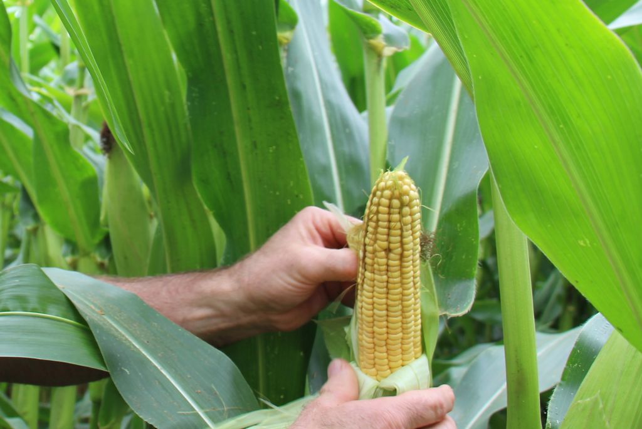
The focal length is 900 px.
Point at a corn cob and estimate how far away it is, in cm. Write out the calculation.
Location: (389, 278)
Edges: (385, 376), (395, 170)
Apparent size = √((395 - 385)² + (376 - 170)²) = 206 px
True size ≈ 15.9 cm
Distance = focal length · true size / apparent size = 900 · 15.9 / 206 = 69.5 cm
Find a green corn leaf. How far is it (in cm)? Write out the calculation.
Location: (442, 171)
Edges: (427, 52), (461, 312)
Apparent size = √((461 - 427)² + (312 - 52)²) = 262 px
True size ≈ 25.8 cm
Distance = focal length · true size / apparent size = 900 · 25.8 / 262 = 88.6 cm
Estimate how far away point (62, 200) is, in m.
0.989
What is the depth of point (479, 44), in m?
0.576
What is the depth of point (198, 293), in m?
0.858
